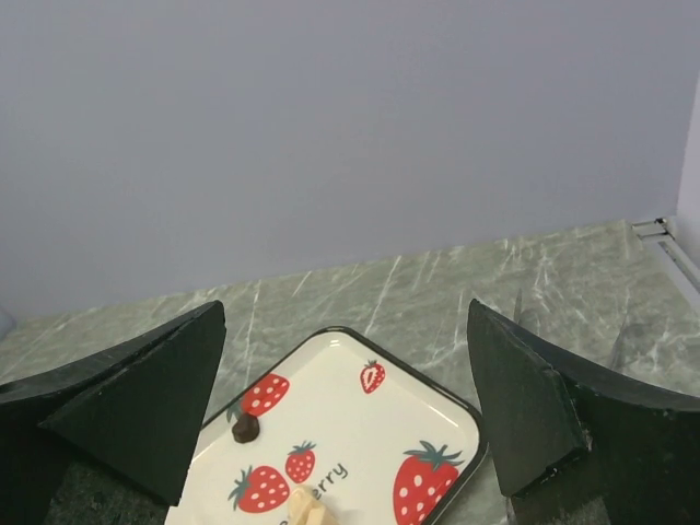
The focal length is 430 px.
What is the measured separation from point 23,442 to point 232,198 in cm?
61.7

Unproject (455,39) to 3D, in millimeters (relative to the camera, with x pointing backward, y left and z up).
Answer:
(-489, -111, 252)

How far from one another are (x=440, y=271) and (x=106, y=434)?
0.566 meters

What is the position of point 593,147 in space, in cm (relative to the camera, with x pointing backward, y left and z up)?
(-55.3, -30.4, 14.6)

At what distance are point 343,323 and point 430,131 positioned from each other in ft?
0.919

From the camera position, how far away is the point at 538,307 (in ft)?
1.704

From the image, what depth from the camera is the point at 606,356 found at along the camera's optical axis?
44.4cm

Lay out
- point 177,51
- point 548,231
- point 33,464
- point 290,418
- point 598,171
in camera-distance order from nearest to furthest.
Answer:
point 33,464 → point 290,418 → point 177,51 → point 598,171 → point 548,231

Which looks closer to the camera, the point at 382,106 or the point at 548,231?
the point at 382,106

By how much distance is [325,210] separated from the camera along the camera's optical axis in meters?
0.648

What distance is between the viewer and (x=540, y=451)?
0.087 meters

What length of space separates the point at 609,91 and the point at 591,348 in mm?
304

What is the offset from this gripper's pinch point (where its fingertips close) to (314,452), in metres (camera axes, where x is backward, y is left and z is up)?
(-0.296, 0.040, -0.181)

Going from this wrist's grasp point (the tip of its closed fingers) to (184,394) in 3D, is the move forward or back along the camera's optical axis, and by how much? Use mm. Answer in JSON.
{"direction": "back", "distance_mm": 33}

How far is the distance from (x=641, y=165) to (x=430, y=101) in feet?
0.964

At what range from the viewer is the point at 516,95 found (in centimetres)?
52.2

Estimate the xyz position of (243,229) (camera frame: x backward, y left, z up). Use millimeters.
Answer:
(-683, 183, 49)

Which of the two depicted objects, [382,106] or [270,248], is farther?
[270,248]

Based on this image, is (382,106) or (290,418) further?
(382,106)

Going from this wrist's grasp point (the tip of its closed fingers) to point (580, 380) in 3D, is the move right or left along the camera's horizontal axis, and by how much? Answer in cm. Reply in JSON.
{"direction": "right", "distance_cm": 4.7}

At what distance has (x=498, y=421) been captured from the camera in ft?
0.373

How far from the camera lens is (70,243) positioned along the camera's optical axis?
0.732 metres

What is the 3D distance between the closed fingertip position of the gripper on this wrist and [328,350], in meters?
0.415

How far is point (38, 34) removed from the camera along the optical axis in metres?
0.526

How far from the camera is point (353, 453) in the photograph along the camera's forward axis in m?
0.432

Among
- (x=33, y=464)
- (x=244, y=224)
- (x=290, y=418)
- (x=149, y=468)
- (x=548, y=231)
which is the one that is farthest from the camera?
(x=244, y=224)

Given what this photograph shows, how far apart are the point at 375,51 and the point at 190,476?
0.522 m
